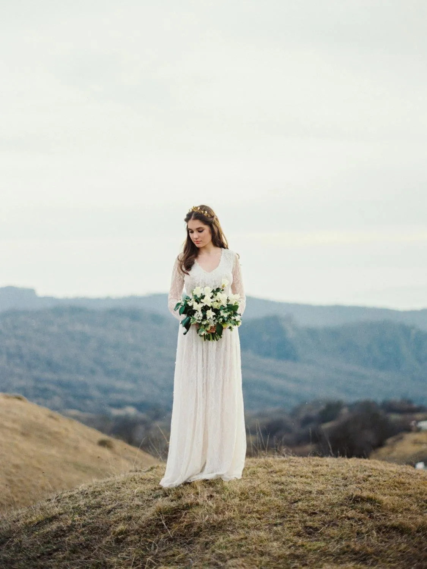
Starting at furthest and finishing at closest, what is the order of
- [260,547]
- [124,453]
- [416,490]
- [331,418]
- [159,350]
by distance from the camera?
[159,350] > [331,418] > [124,453] > [416,490] > [260,547]

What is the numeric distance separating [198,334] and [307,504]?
2.45 metres

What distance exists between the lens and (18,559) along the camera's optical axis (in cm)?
795

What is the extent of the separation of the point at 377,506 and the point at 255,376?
129 ft

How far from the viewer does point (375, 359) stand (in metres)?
48.7

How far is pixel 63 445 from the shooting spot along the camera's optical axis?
46.1 feet

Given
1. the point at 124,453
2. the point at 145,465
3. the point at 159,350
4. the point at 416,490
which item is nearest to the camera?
the point at 416,490

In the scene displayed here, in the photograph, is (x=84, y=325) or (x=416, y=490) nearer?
(x=416, y=490)

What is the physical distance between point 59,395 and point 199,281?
116 ft

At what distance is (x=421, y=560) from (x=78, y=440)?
991 centimetres

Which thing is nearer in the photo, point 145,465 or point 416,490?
point 416,490

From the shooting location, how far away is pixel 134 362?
5228cm

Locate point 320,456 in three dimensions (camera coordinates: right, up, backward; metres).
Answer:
(1.95, -3.15, -12.05)

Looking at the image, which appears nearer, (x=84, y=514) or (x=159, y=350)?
(x=84, y=514)

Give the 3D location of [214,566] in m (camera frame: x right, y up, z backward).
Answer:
(0.01, -2.77, -6.45)

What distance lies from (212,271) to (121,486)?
3.66 m

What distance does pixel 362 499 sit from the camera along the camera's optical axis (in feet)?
26.0

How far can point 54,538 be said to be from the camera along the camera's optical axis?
27.1 ft

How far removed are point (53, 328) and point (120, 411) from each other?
18002 mm

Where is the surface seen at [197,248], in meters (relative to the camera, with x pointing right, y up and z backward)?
(-0.21, 0.47, -8.63)

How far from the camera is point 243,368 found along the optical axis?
42312mm

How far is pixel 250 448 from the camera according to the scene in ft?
39.8

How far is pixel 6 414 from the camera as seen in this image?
568 inches
